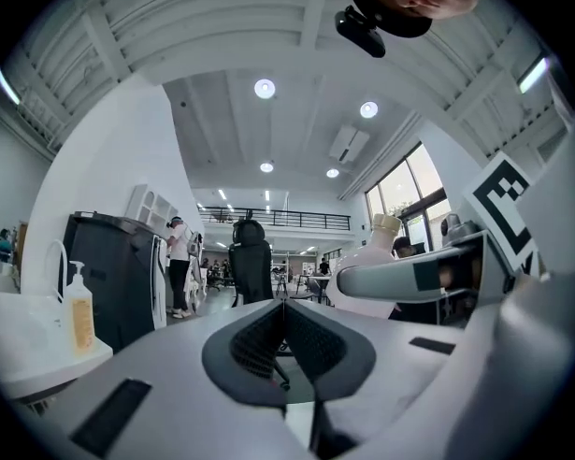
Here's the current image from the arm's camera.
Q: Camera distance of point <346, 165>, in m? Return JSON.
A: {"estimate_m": 5.593}
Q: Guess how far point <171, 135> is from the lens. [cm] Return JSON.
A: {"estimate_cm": 194.4}
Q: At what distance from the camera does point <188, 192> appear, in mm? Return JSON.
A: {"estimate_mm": 2929}
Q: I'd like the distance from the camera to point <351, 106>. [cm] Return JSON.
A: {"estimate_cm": 335.4}
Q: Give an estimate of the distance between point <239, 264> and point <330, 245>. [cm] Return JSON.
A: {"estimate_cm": 614.2}
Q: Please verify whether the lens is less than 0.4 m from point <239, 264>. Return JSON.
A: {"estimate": false}
